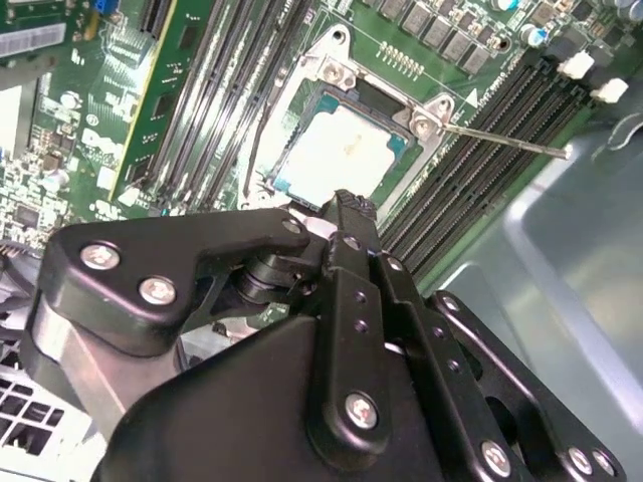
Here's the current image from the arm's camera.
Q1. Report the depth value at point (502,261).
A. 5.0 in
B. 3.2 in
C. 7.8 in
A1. C

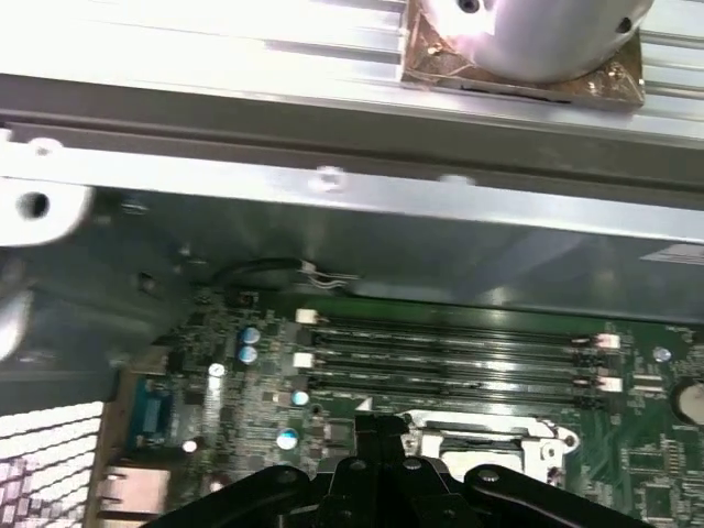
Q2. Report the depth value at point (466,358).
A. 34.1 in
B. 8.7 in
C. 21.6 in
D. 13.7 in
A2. B

